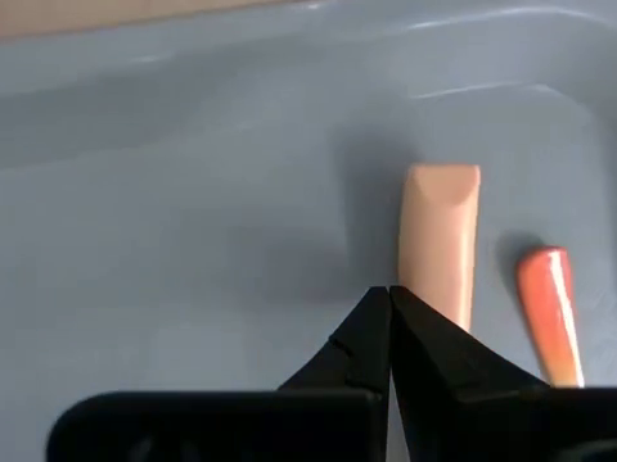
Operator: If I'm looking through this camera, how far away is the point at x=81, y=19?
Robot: 10.6 cm
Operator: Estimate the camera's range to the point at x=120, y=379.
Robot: 11.4 cm
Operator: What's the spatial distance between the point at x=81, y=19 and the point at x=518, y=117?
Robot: 11.6 cm
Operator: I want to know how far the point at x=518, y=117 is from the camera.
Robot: 11.4 cm
